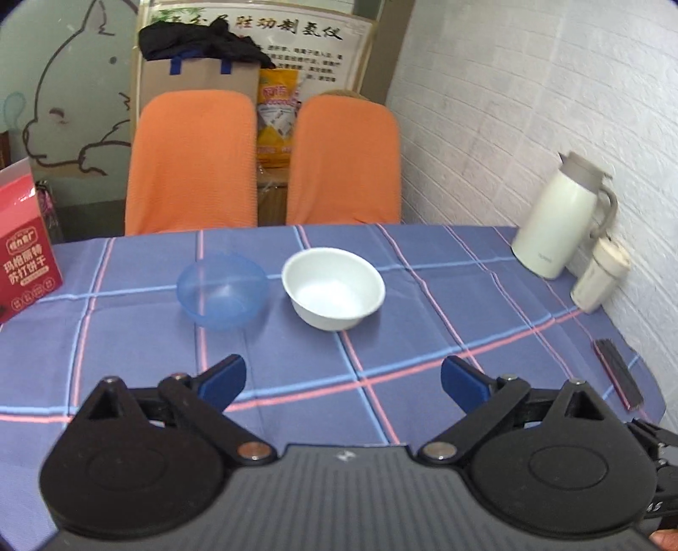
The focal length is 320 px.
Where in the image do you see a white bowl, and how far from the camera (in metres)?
[334,288], 0.395 metres

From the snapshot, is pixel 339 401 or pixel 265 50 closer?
pixel 339 401

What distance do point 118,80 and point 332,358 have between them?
1351mm

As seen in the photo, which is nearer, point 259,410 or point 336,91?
point 259,410

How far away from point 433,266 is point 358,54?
109.7 cm

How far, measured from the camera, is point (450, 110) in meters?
0.911

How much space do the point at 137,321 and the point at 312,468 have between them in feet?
1.086

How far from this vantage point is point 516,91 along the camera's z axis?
65.5 cm

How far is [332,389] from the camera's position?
0.298 metres

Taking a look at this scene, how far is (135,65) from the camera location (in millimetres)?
748

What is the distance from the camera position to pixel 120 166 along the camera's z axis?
1.050 metres

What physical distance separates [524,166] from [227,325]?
2.547 ft

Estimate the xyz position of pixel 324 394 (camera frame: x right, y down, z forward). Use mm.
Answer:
(-25, 111, 292)

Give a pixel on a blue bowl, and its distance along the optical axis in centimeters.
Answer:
(223, 290), 36.0 centimeters

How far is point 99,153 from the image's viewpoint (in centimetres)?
96.2

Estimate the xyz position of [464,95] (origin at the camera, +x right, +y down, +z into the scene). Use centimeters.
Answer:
(36.6, -59.5, 83.8)

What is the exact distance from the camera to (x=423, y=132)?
1.058 m

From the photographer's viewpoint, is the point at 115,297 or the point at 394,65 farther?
the point at 394,65

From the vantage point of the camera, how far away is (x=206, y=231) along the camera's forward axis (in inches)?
17.23

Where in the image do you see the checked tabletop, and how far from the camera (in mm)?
[424,297], 436 mm
